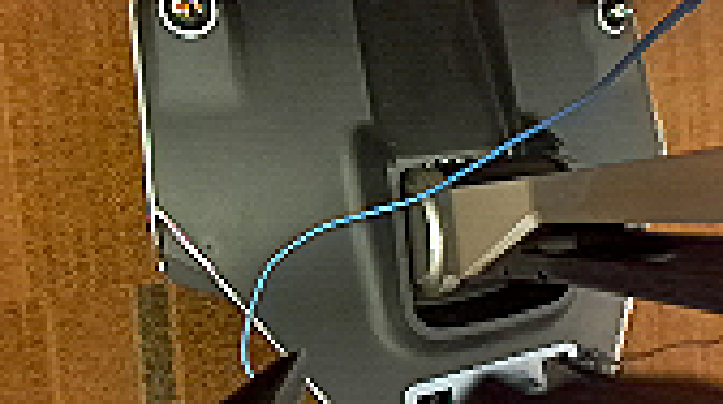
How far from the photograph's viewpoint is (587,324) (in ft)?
1.55

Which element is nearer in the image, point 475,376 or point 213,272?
point 213,272

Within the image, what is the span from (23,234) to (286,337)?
1.576 feet

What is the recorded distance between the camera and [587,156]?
1.661 ft

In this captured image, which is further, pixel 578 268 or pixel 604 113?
pixel 604 113

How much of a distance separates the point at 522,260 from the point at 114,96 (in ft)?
2.08

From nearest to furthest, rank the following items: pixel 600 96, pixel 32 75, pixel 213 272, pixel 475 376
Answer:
pixel 213 272 < pixel 475 376 < pixel 600 96 < pixel 32 75

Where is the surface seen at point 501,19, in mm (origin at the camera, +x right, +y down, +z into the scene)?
(175, -229, 488)

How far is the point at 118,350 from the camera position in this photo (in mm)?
614

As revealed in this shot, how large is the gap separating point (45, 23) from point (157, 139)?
409mm

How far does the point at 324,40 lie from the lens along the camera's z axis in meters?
0.42

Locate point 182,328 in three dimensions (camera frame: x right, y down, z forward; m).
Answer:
(-0.291, 0.207, 0.636)

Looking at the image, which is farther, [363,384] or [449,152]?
[449,152]

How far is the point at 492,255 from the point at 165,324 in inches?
21.83

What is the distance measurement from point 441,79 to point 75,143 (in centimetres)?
55.1

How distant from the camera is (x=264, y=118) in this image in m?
0.40

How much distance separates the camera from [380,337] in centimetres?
40.0

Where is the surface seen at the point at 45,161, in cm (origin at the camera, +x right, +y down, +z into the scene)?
(-47.5, -6.2, 58.6)

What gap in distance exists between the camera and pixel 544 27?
0.50m

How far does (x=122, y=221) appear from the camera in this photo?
2.008 feet

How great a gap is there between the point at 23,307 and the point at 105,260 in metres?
0.13

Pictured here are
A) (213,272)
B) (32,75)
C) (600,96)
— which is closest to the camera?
(213,272)

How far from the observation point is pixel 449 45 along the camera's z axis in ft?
1.63
